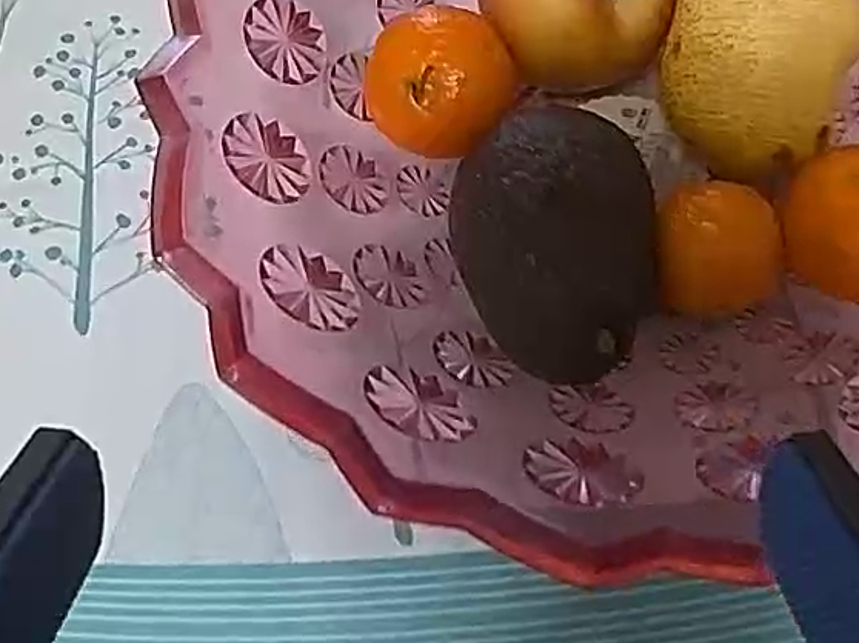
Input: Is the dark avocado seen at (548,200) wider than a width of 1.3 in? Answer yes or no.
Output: Yes
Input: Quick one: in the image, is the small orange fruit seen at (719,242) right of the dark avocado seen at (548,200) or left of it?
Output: right
